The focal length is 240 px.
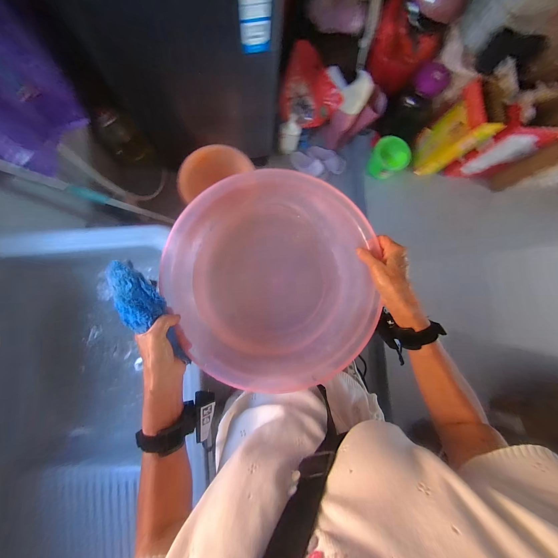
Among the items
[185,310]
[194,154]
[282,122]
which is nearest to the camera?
[185,310]

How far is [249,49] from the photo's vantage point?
2.254 feet

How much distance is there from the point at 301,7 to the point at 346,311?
123.9 centimetres

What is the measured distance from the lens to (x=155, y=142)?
3.615ft

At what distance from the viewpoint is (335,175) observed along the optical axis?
4.350 feet

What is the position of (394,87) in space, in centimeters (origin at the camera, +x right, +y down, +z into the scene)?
(53.4, -87.9, 109.0)

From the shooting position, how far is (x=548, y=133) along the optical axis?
962 millimetres

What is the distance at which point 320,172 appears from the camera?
1.337 m

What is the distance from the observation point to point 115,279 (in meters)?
0.309

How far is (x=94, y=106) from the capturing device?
0.889 metres

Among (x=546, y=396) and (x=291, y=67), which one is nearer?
(x=291, y=67)

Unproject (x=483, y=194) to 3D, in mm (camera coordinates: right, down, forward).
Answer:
(1218, -502, 1412)

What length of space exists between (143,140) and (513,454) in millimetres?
1436

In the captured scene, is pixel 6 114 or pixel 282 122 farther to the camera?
pixel 282 122

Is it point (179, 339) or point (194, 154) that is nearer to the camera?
point (179, 339)

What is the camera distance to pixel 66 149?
0.765 metres

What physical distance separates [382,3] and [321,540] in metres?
1.494

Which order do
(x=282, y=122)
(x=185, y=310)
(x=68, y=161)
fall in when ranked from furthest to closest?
(x=282, y=122), (x=68, y=161), (x=185, y=310)

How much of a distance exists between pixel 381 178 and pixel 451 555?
140.0 cm

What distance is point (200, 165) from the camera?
1.080 metres

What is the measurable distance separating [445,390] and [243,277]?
0.374 metres

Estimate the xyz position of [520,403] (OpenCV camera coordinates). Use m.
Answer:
(1.479, 0.761, 1.451)

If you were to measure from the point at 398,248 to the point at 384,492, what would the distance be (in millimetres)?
289
